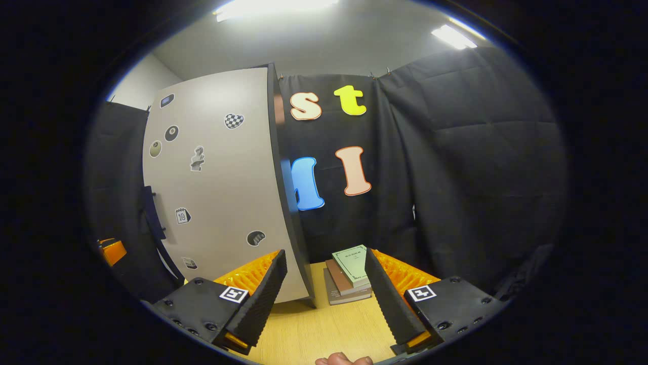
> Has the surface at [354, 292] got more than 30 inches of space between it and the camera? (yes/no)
no
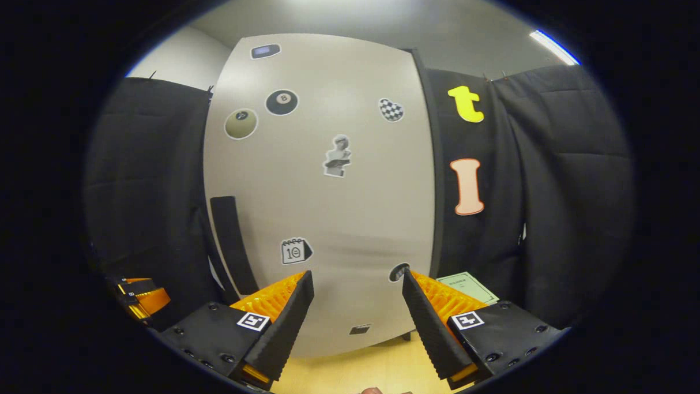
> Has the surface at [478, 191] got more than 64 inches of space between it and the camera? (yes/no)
no
